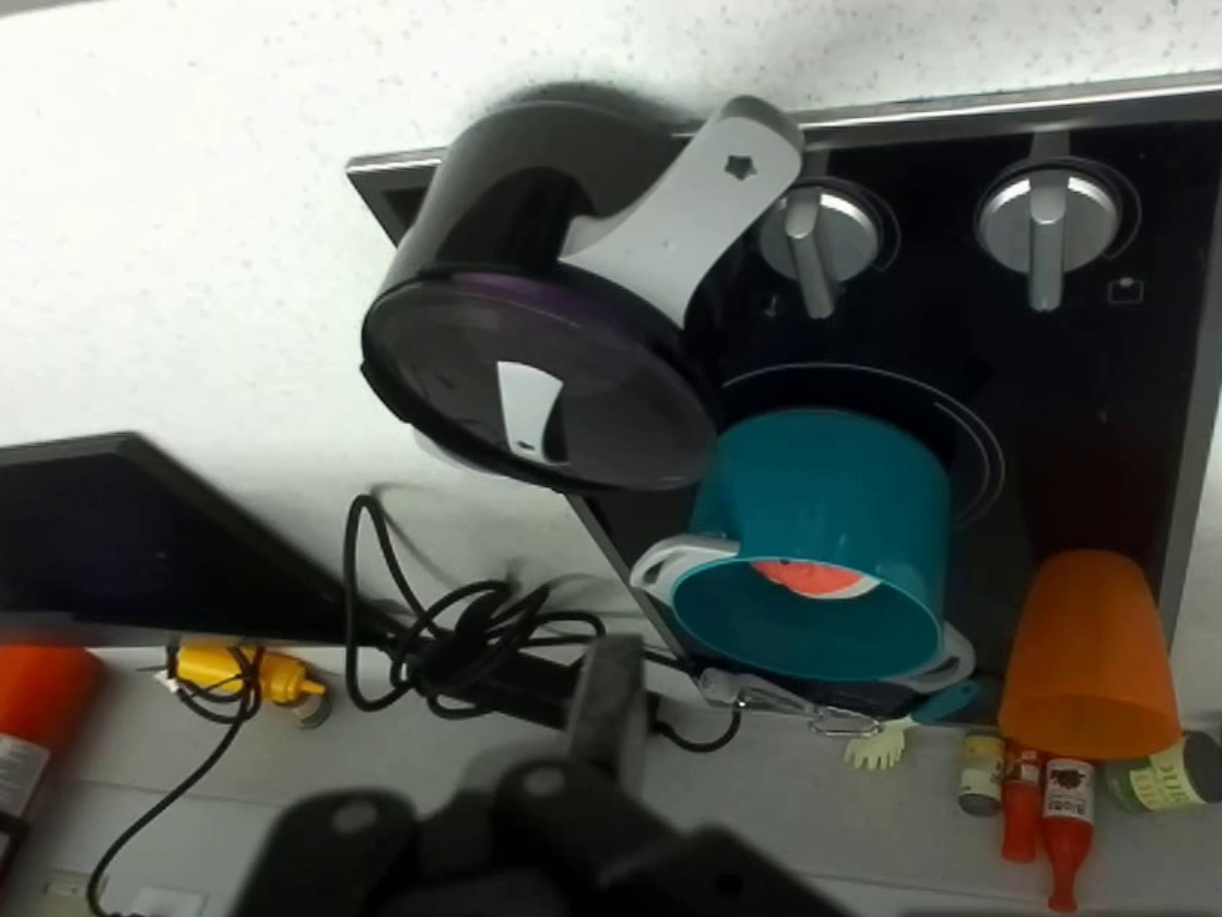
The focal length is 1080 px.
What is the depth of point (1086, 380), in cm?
40.9
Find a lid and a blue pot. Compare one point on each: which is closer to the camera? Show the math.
Lid: at (530, 374), depth ≈ 30.5 cm
Blue pot: at (825, 485), depth ≈ 41.8 cm
Depths: 30.5 < 41.8
Closer: lid
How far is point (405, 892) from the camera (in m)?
0.106
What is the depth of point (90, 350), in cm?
53.2
